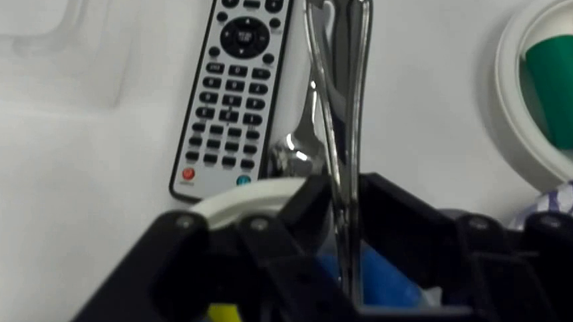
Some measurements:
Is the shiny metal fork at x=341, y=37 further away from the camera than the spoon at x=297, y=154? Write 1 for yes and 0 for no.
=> 0
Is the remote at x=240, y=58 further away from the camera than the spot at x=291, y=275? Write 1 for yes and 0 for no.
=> 1
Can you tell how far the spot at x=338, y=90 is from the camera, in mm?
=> Somewhere near 157 mm.
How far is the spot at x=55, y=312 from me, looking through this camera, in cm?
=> About 26 cm from the camera.
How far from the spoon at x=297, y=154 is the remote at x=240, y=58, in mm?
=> Best guess: 68 mm.
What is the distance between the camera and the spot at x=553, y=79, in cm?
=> Around 28 cm.
